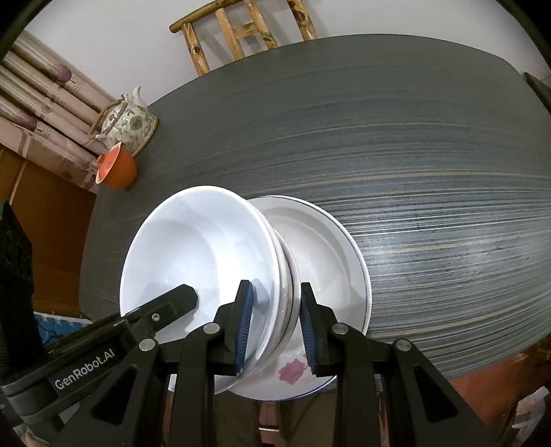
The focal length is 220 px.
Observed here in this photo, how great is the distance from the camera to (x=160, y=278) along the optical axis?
0.122 meters

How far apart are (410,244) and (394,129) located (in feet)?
0.416

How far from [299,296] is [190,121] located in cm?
35.6

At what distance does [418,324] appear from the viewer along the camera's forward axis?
132 mm

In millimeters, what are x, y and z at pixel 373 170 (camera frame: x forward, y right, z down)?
(188, 94, -52)

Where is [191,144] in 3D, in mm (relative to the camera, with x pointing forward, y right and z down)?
(303, -132, -125)

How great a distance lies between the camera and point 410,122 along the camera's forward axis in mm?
187

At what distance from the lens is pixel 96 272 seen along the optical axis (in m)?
0.317

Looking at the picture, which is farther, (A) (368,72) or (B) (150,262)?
(A) (368,72)

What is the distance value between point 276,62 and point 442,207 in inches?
13.80

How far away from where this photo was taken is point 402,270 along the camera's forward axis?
15.2 centimetres

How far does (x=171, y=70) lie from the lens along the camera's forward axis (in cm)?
53.7

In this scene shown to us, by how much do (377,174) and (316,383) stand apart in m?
0.182

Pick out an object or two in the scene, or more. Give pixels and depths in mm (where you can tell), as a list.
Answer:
- bowls (203,261): 131 mm
- plate (329,261): 156 mm
- bamboo chair (246,28)

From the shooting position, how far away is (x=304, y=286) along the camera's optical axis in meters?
0.105

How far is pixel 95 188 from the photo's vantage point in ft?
2.362

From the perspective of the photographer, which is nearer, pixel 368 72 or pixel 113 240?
pixel 368 72

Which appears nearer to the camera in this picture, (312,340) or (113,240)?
(312,340)
